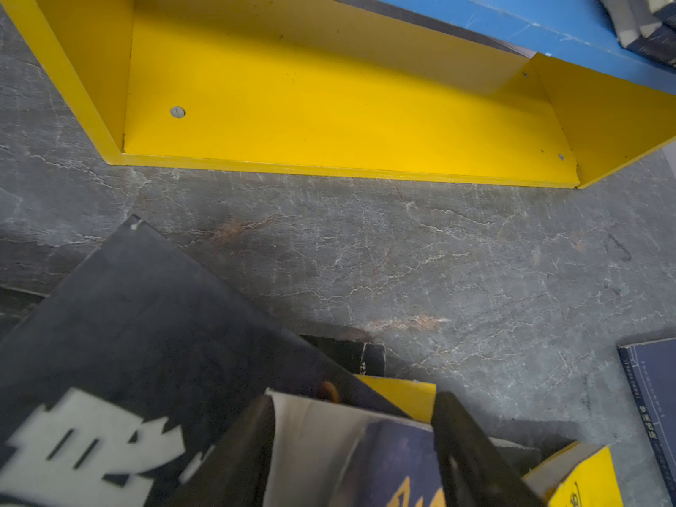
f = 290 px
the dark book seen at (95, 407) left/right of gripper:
left
